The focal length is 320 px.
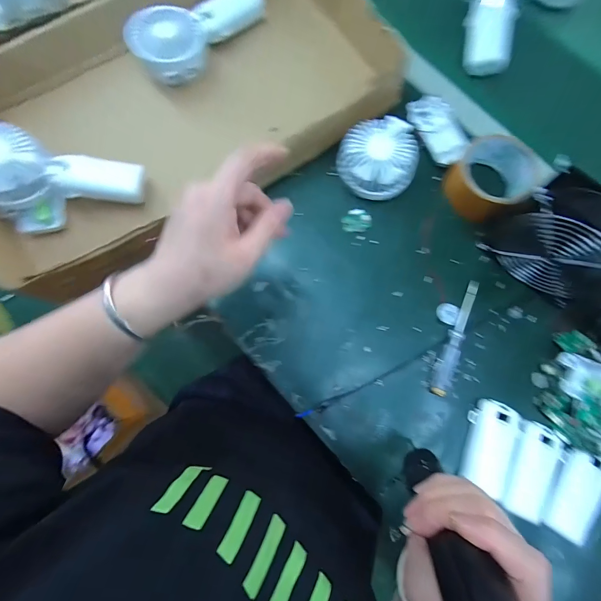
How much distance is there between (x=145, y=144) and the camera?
1.744 ft

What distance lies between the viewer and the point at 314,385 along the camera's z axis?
0.362 meters

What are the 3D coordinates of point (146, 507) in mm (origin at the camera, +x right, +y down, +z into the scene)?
(-94, 127, 198)

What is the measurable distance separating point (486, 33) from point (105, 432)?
119.1cm

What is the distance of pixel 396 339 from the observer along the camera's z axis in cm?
36.8

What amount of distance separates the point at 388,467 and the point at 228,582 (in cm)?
20.9

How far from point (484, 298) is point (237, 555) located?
1.156 ft

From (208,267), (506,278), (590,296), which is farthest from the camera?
(506,278)

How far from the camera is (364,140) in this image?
37.9 centimetres

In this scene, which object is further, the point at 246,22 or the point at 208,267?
the point at 246,22

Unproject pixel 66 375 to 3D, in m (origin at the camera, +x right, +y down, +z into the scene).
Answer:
(-0.192, 0.062, 0.273)

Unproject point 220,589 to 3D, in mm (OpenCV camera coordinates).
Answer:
(-44, 161, 177)

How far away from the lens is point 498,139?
0.381 meters

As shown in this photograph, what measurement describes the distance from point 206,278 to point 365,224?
0.227 m

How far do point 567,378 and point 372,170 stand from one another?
31.7cm

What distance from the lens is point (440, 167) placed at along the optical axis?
415 mm

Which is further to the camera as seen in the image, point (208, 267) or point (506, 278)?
point (506, 278)

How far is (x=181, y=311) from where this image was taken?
0.257 metres

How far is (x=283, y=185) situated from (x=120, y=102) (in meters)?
0.284

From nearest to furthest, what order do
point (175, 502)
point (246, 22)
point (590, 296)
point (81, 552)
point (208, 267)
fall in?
point (81, 552) < point (175, 502) < point (208, 267) < point (590, 296) < point (246, 22)

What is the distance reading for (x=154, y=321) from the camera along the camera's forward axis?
0.840ft

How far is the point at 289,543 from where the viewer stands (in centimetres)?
22.4

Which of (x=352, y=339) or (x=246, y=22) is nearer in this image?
(x=352, y=339)
